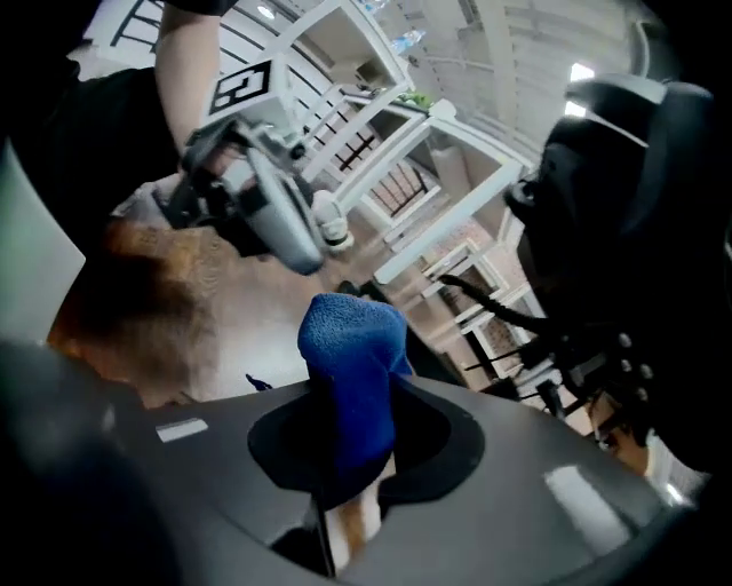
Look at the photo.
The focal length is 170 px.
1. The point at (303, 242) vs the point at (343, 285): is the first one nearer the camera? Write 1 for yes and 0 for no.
1
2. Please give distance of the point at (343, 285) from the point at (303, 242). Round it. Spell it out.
thirty-one centimetres
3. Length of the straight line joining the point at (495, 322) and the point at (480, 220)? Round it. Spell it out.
one hundred seventy-seven centimetres
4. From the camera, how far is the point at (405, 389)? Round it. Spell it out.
eight centimetres
